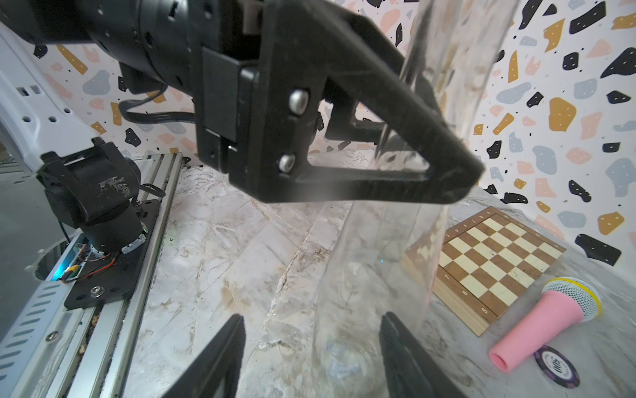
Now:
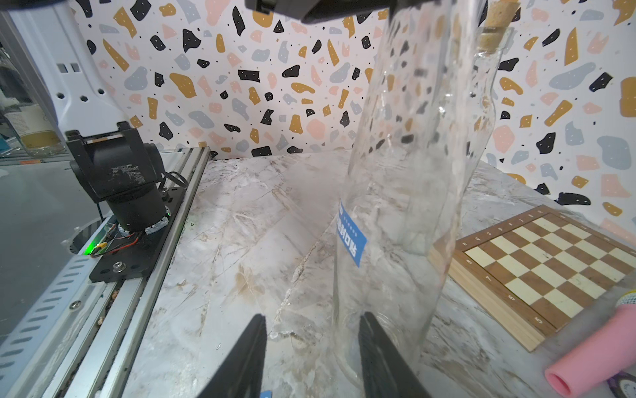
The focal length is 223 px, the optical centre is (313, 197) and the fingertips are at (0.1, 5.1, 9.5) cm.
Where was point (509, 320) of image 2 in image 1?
[463, 312]
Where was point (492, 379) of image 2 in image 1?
[449, 363]
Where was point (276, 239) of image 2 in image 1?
[258, 250]
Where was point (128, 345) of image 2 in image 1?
[116, 371]
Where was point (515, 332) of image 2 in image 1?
[467, 321]
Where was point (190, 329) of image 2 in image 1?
[180, 348]
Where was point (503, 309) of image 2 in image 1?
[458, 302]
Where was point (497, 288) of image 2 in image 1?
[453, 285]
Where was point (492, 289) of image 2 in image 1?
[450, 286]
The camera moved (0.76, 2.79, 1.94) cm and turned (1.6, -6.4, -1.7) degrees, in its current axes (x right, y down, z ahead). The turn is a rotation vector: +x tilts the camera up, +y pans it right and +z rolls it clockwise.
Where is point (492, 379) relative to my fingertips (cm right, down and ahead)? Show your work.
Same point in image 1: (449, 363)
Lens distortion: small, but non-square pixels can throw off triangulation
Depth ≈ 21.0 cm
Right of the camera ≈ 16.9 cm
Down from the camera ≈ 16.0 cm
From the fingertips = (right, down, depth) − fingertips = (16.9, 16.0, 21.0) − (0.1, 5.1, 9.5) = (16.8, 10.9, 11.5) cm
Between the fingers? no
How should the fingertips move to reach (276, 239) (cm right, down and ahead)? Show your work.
Same point in image 1: (258, 250)
Lens distortion: small
Corrected for the turn = (258, 250) rotated by (-1.6, 6.4, 1.7) degrees = (282, 254)
Parallax in y = 254 − 239 = 15 px
Pixels from centre = 254 − 197 = 57 px
Depth = (focal length × move down − pixels from centre × move ahead) / parallax = (223 × 2.79 − 57 × 1.94) / 15 = (622.17 − 110.58) / 15 = 511.59 / 15 = 34.1 cm
Right of the camera ≈ -5.7 cm
Down from the camera ≈ 6.0 cm
From the fingertips = (right, down, depth) − fingertips = (-5.7, 6.0, 34.1) − (0.1, 5.1, 9.5) = (-5.8, 0.9, 24.6) cm
Between the fingers? no
